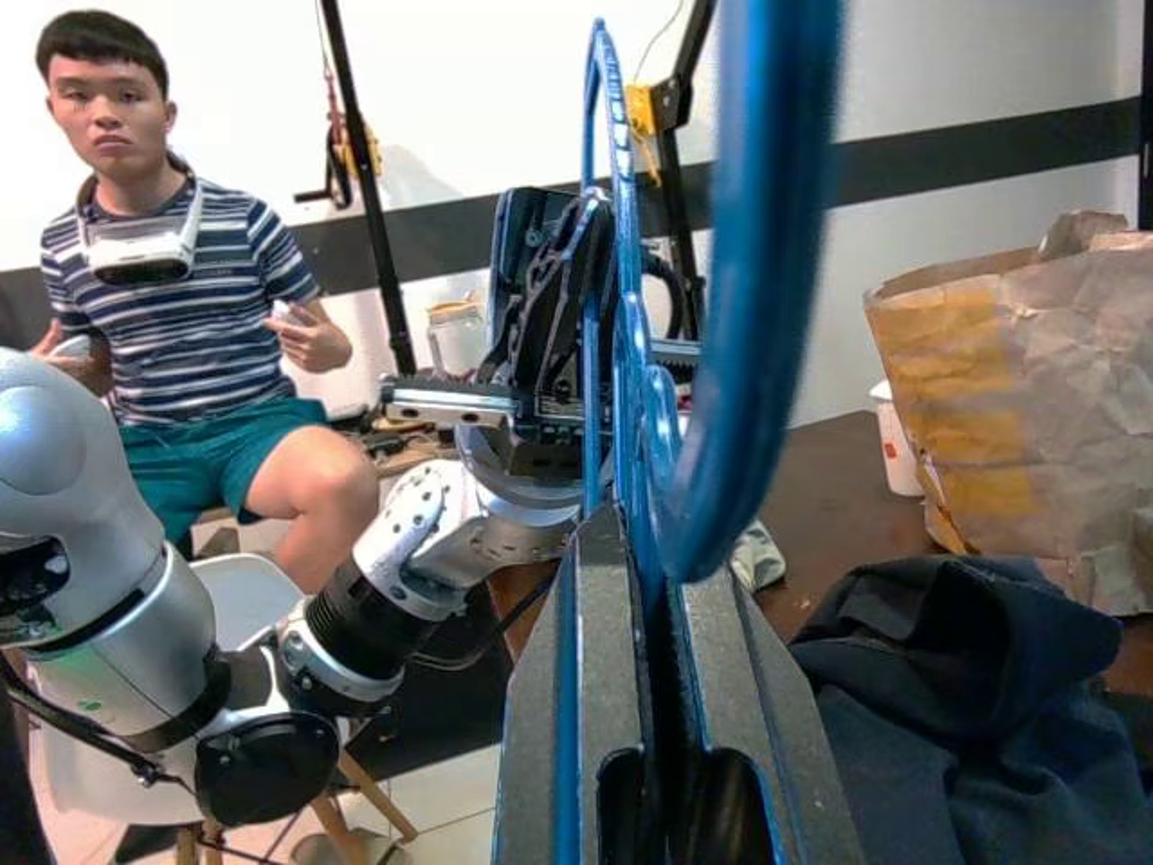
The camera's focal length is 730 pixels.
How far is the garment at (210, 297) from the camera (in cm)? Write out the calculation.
True size ≈ 37.5 cm
Endpoints: (63, 329), (310, 276)
Apparent size = √((310 - 63)² + (329 - 276)²) = 253 px
Distance = focal length · true size / apparent size = 730 · 37.5 / 253 = 108.2 cm
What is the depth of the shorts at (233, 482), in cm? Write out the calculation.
True size ≈ 16.4 cm
Endpoints: (221, 416), (240, 521)
Apparent size = √((240 - 221)² + (521 - 416)²) = 107 px
Distance = focal length · true size / apparent size = 730 · 16.4 / 107 = 111.9 cm
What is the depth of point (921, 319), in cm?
54.2
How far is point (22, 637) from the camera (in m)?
0.277
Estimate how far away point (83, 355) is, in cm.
110.4
